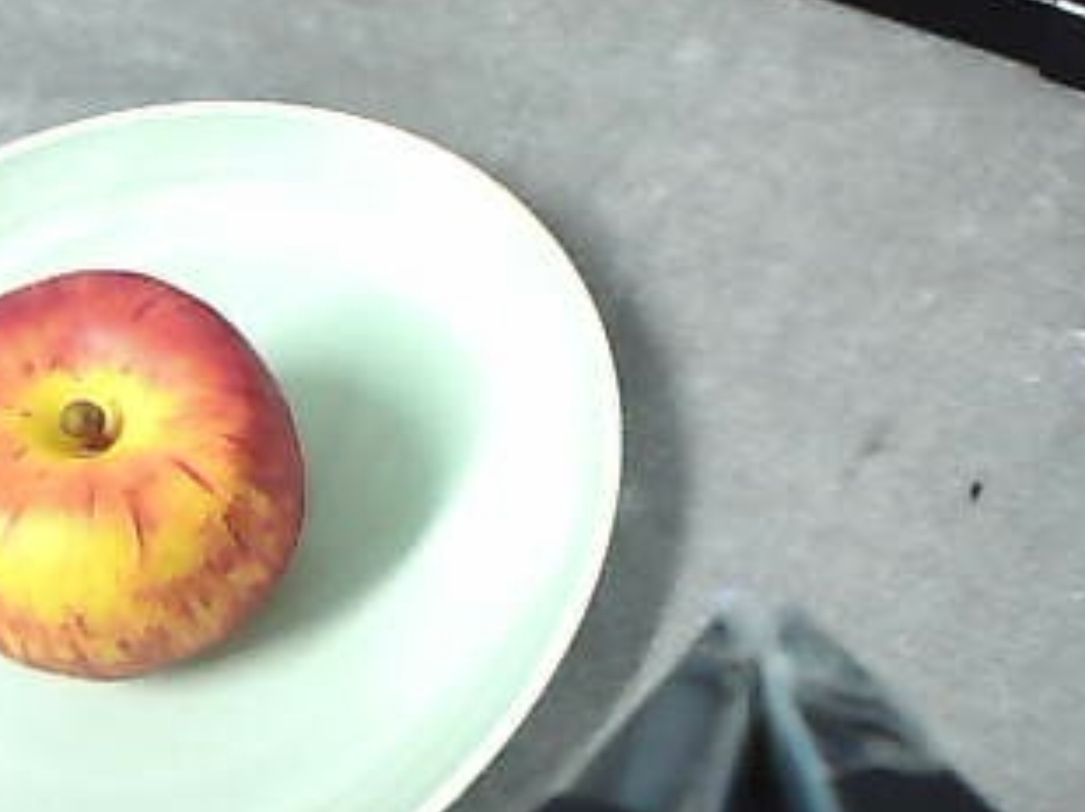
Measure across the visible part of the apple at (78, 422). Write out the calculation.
Actual span ~ 7.3 cm
Edges: (25, 289), (175, 662)
Span in the image = sqrt((175 - 25)**2 + (662 - 289)**2) = 402 px
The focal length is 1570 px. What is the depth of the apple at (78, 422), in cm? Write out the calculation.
Distance from the camera = focal length * actual span / span in the image = 1570 * 7.3 / 402 = 28.5 cm
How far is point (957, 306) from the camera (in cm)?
36.6
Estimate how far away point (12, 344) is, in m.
0.280
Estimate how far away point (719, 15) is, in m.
0.418
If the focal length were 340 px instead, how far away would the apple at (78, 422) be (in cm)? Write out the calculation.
Distance from the camera = focal length * actual span / span in the image = 340 * 7.3 / 402 = 6.2 cm
